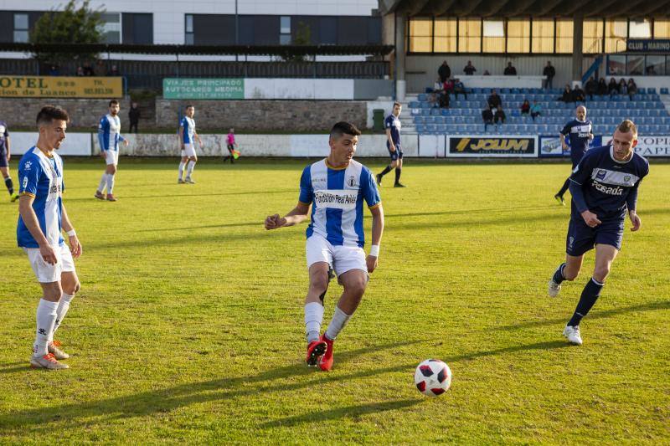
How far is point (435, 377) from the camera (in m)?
5.617
